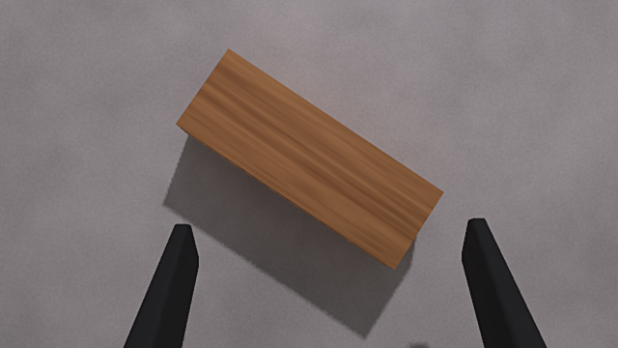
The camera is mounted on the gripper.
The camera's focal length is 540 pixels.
Prompt: Quick check: how far is the block seen at (x=309, y=159) from the surface at (x=107, y=107) in inches? Roughly is fine.
Response: Approx. 3 inches

Prompt: What depth would a depth sensor at the camera report for the surface at (x=107, y=107) in inches? Roughly is fine.
Response: Approx. 7 inches

Prompt: Please compute the straight-line distance between the surface at (x=212, y=315) and the surface at (x=560, y=123). Use inches. Roughly is fine.
Response: Approx. 5 inches

Prompt: How far apart, point to point, are the surface at (x=58, y=53) and the surface at (x=205, y=285) in inches? Roughly is fine.
Response: Approx. 4 inches

